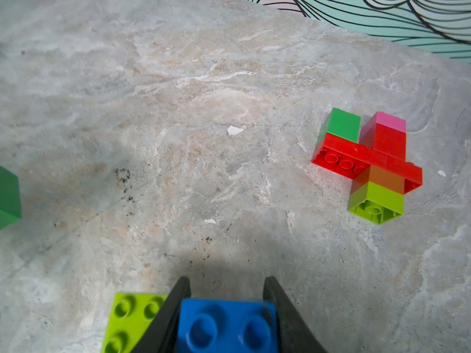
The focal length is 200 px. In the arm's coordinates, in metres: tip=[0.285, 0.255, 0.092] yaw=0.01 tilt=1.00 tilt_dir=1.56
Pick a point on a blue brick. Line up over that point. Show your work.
Blue brick: at (220, 326)
Spot straight below the gripper: (219, 293)
Gap right in the image ≈ -0.002 m
Gap up in the image ≈ -0.012 m
Image right, in the arm's axes = (cos(yaw), sin(yaw)) = (cos(0.01), sin(0.01)) = (1.000, 0.010)
Image up, in the arm's axes = (-sin(yaw), cos(yaw)) = (-0.010, 1.000)
Move = gap right · image right + gap up · image up = -0.002 · (1.000, 0.010) + (-0.012) · (-0.010, 1.000) = (-0.002, -0.012) m
Target = tip + move = (0.285, 0.255) + (-0.002, -0.012) = (0.283, 0.243) m
Length of the move = √((-0.002)² + (-0.012)²) = 0.012 m
Already lined up (within 0.02 m)? 0.012 < 0.02, so yes
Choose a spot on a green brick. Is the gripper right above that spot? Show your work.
Green brick: at (377, 204)
Spot straight below the gripper: (219, 293)
Gap right in the image ≈ 0.149 m
Gap up in the image ≈ 0.070 m
Image right, in the arm's axes = (cos(yaw), sin(yaw)) = (cos(0.01), sin(0.01)) = (1.000, 0.010)
Image up, in the arm's axes = (-sin(yaw), cos(yaw)) = (-0.010, 1.000)
Move = gap right · image right + gap up · image up = 0.149 · (1.000, 0.010) + 0.070 · (-0.010, 1.000) = (0.148, 0.071) m
Target = tip + move = (0.285, 0.255) + (0.148, 0.071) = (0.433, 0.326) m
Length of the move = √(0.148² + 0.071²) = 0.164 m
Lined up (within 0.02 m)? 0.164 ≥ 0.02, so no
